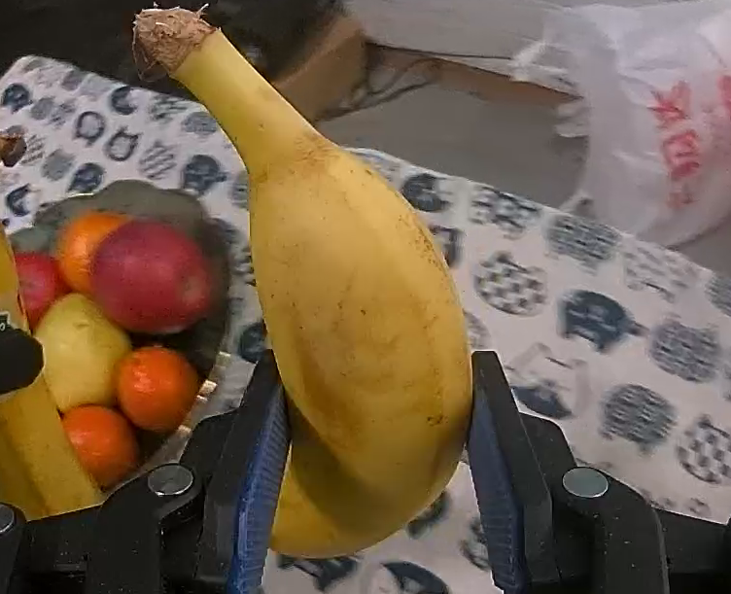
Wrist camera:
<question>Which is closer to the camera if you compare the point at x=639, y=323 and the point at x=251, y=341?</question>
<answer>the point at x=639, y=323</answer>
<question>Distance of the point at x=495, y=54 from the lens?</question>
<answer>35.6 inches</answer>
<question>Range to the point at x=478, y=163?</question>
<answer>35.3 inches</answer>
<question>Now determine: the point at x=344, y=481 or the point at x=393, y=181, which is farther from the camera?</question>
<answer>the point at x=393, y=181</answer>
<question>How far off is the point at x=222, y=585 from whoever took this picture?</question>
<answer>2.7 inches</answer>
